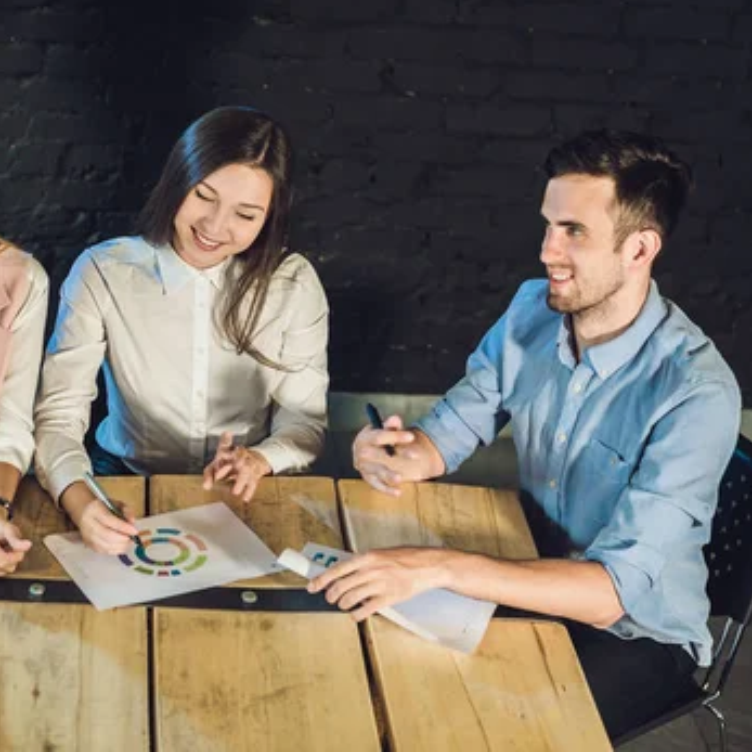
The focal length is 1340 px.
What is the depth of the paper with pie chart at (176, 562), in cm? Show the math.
Edge pixels: (66, 574), (259, 537)
True size ≈ 29.4 cm
Size in the image = √((259 - 66)² + (574 - 537)²) = 197 px
Distance from the camera = focal length · true size / size in the image = 1340 · 29.4 / 197 = 200.0 cm
